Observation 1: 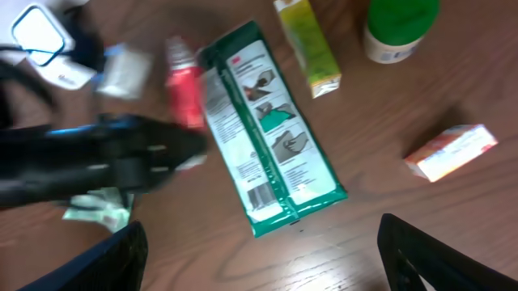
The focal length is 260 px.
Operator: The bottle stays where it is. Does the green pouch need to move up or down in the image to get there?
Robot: up
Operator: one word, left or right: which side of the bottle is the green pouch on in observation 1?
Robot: left
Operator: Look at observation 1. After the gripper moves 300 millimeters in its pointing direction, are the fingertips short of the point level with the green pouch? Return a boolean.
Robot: false
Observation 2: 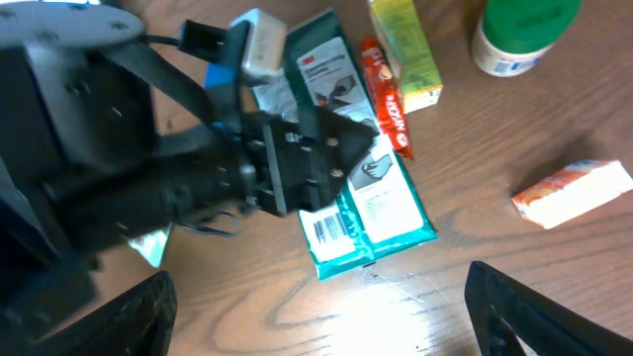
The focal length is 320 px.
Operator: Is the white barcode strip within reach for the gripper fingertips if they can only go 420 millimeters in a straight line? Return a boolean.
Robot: true
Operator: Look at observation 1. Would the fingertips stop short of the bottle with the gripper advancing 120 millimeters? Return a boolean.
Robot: true
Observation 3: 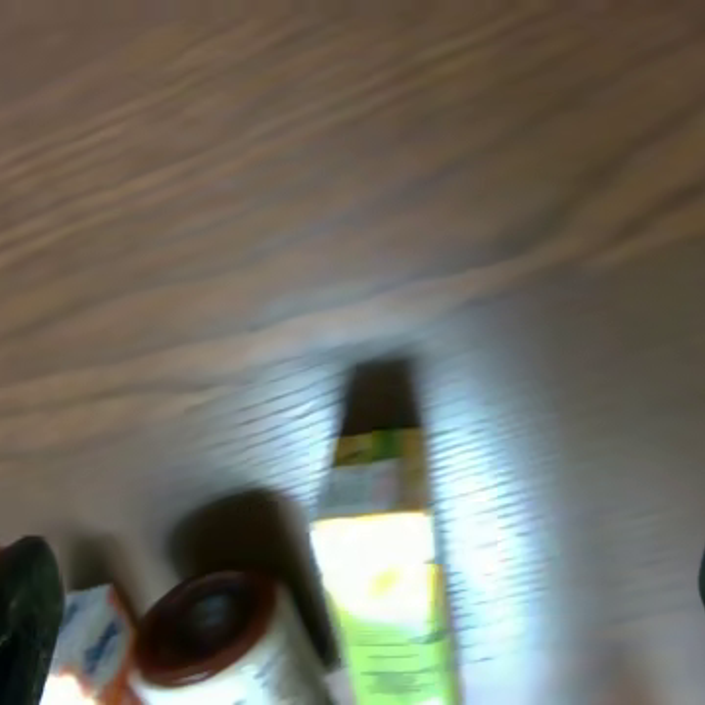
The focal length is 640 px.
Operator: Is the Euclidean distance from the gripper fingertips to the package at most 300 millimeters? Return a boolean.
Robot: true
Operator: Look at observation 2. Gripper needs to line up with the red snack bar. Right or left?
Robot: right
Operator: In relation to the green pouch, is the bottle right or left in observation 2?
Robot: right
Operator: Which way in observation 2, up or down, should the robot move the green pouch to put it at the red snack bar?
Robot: up
